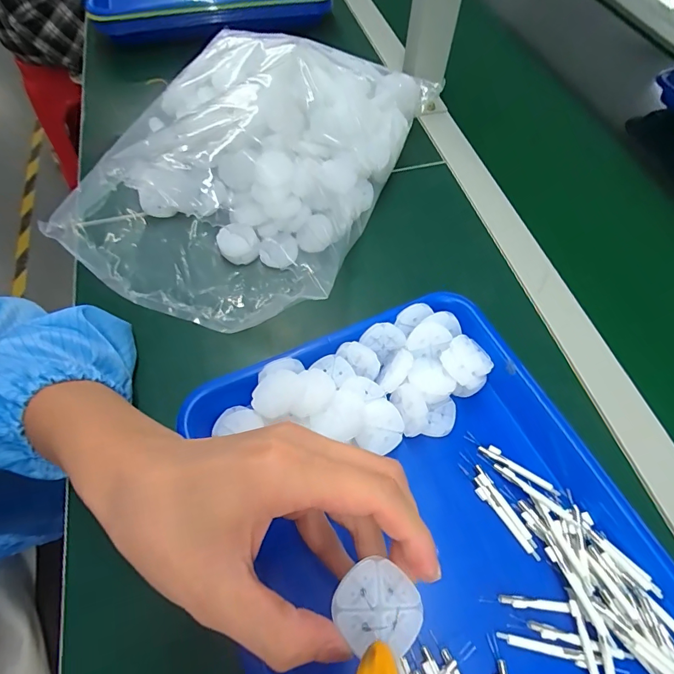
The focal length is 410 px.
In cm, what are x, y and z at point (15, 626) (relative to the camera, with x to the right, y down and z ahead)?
(-25.5, 23.0, 32.7)

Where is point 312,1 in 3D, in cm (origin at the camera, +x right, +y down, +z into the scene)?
(-3.5, -48.0, 58.6)

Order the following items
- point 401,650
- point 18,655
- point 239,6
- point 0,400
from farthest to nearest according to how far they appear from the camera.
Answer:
point 239,6, point 18,655, point 0,400, point 401,650

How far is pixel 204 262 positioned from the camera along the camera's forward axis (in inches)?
15.43

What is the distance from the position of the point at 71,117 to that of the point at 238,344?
1350mm

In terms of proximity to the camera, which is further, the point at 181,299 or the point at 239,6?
the point at 239,6

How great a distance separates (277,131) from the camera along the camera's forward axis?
414 millimetres

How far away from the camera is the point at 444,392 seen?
0.963 feet

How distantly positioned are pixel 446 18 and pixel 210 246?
361 mm

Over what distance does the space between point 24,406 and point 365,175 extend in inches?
12.81

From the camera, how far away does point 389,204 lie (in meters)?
0.425

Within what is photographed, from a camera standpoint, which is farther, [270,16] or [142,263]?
[270,16]

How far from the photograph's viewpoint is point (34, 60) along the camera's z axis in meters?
1.067

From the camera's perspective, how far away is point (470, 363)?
0.985ft

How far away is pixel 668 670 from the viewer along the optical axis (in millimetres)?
223

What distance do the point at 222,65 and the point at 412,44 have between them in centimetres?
22.6

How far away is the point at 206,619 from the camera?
169 millimetres

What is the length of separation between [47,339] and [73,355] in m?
0.019

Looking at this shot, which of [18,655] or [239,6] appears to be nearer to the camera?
[18,655]

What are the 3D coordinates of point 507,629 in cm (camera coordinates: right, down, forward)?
(10.2, 17.4, 24.3)

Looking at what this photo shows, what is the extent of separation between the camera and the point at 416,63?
19.69 inches

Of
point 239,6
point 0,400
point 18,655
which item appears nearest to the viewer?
point 0,400

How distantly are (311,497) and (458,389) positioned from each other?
184mm
